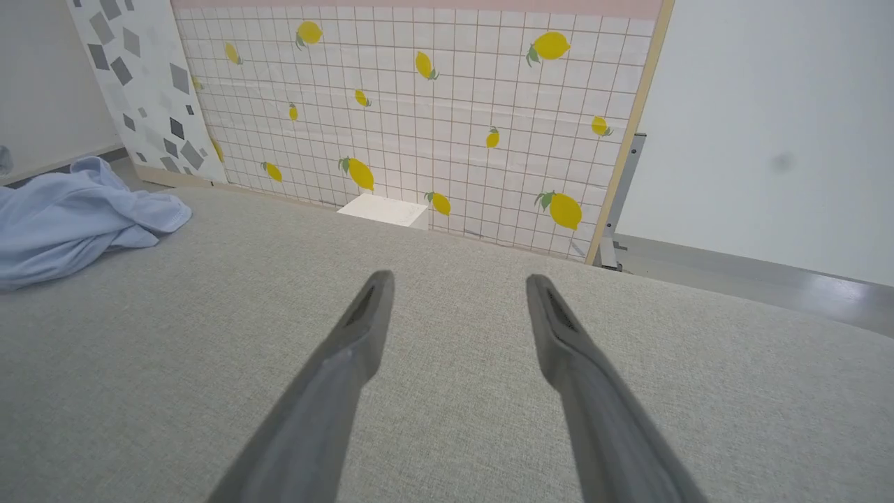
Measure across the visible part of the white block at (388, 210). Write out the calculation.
Physical size ≈ 24.0 cm
Edge pixels: (349, 202), (426, 218)
Size in the image = sqrt((426 - 349)^2 + (218 - 202)^2) = 79 px
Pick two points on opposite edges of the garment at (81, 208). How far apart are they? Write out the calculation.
Physical size ≈ 9.0 cm
Edge pixels: (69, 173), (98, 257)
Size in the image = sqrt((98 - 69)^2 + (257 - 173)^2) = 89 px
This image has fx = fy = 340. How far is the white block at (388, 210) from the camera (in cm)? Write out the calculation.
Distance from the camera = focal length * physical size / size in the image = 340 * 24.0 / 79 = 103.3 cm
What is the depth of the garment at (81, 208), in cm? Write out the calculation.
Distance from the camera = focal length * physical size / size in the image = 340 * 9.0 / 89 = 34.4 cm
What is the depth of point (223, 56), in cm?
98.0
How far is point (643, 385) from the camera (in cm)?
24.9
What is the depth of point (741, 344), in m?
0.297
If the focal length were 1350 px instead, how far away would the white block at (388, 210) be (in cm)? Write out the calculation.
Distance from the camera = focal length * physical size / size in the image = 1350 * 24.0 / 79 = 410.1 cm
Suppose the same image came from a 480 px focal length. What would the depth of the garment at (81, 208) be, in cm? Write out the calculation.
Distance from the camera = focal length * physical size / size in the image = 480 * 9.0 / 89 = 48.5 cm
